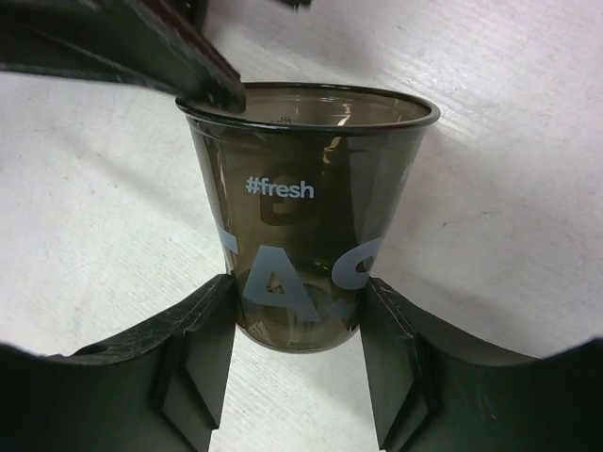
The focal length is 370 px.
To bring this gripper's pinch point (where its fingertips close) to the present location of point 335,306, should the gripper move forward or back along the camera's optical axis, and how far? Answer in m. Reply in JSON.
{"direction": "back", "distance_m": 0.026}

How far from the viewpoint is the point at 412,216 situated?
0.581 ft

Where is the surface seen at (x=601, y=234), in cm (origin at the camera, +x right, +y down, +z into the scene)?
(12.5, 0.4, 15.2)

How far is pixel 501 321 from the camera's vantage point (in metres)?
0.17

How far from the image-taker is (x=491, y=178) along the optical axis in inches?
6.42

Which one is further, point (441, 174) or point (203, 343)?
point (441, 174)

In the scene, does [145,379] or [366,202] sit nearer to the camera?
[145,379]

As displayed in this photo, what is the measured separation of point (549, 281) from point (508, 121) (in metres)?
0.07

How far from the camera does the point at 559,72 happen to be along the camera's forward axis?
149 millimetres

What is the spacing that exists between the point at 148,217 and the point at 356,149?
0.587 feet

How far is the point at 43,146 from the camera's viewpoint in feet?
0.83

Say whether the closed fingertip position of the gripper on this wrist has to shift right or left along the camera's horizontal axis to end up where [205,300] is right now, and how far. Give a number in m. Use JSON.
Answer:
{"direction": "left", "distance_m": 0.025}

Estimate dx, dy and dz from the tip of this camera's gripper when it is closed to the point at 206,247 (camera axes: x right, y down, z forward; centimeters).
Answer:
(-5.2, -0.5, 7.0)

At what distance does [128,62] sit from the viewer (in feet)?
0.31

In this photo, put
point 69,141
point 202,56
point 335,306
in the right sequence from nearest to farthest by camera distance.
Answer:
1. point 202,56
2. point 335,306
3. point 69,141

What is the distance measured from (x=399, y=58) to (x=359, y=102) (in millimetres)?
34

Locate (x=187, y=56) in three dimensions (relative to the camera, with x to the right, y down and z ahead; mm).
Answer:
(-26, -39, 85)

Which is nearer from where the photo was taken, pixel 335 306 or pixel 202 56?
pixel 202 56

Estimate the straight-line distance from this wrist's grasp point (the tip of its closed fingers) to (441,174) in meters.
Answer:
0.08

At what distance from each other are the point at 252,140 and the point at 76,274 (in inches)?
9.14

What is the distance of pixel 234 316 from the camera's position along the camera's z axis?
0.14 m

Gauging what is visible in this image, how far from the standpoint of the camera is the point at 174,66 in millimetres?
89

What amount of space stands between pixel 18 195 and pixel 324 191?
27.3cm

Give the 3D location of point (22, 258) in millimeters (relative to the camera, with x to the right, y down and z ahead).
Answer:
(-210, 26, 277)

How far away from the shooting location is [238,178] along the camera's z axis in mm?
98

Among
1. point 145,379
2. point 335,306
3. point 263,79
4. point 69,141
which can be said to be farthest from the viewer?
point 69,141
